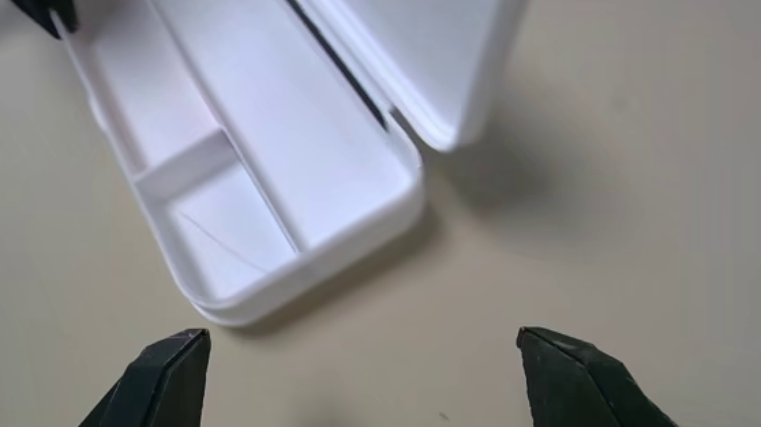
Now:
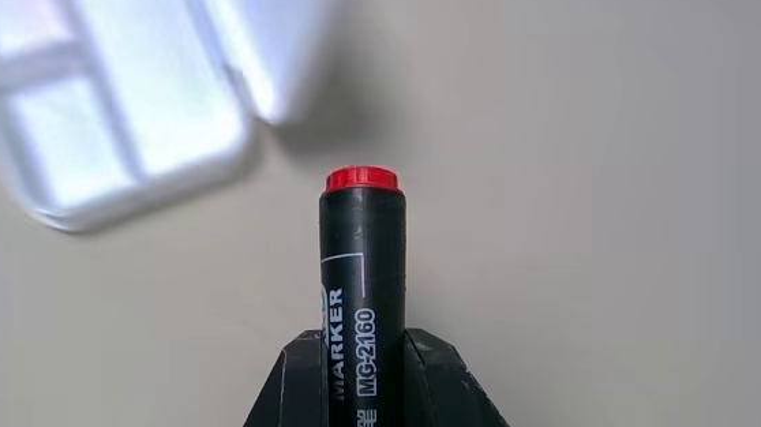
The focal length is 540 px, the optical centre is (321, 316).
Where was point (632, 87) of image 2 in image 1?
out of view
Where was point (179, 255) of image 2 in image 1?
[358, 333]
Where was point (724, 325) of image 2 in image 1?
out of view
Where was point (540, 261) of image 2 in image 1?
out of view
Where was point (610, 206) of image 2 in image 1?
out of view
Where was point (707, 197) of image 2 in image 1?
out of view
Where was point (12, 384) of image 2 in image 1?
out of view
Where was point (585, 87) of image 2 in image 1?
out of view
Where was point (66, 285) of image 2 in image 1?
[234, 385]
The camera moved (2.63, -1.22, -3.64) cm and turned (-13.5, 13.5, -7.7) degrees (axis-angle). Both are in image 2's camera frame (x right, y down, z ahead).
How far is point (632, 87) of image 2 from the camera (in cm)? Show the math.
In image 1: out of view, so can't triangulate
Estimated depth ~ 22.3 cm
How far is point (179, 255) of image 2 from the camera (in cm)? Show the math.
In image 1: (358, 333)
Lens distortion: small
Without the rotation = (358, 333) rotated by (13.5, -13.5, 7.7) degrees = (235, 200)
Parallax in x = 235 - 179 = 56 px
Pixels from centre = 235 - 321 = -86 px
Depth = (focal length * move right - pixels from centre * move ahead) / parallax = (540 * 2.63 - (-86) * (-3.64)) / 56 = (1420.2 - 313.04) / 56 = 1107.16 / 56 = 19.8 cm
